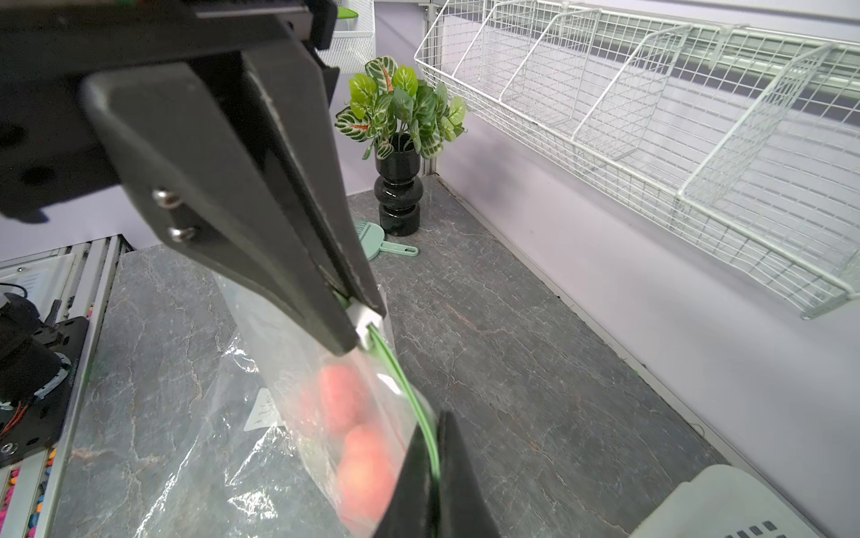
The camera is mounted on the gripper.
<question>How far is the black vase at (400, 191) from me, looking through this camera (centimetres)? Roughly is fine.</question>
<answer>60 cm</answer>
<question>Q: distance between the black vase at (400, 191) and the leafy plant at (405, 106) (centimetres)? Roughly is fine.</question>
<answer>16 cm</answer>
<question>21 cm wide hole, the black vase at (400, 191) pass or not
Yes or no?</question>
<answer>yes</answer>
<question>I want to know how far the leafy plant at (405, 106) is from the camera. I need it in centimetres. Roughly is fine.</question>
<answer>47 cm</answer>
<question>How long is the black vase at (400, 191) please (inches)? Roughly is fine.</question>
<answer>8 in</answer>
